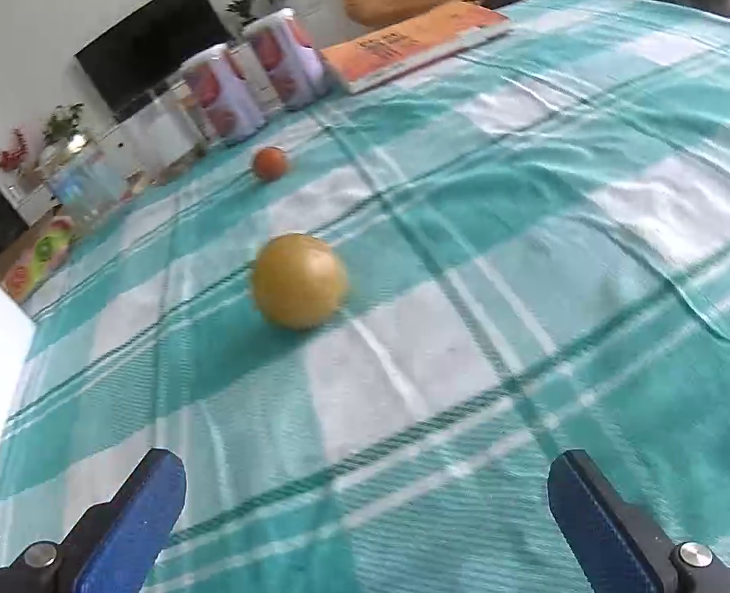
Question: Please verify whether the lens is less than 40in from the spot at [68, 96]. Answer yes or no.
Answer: no

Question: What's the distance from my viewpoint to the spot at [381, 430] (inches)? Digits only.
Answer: 7.3

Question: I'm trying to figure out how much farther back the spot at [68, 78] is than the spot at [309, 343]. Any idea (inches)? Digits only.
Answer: 81.5

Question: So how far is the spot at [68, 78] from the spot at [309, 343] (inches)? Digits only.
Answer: 121.0

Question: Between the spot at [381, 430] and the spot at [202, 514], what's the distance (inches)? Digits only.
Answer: 3.5

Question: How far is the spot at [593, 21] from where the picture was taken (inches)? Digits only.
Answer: 16.8

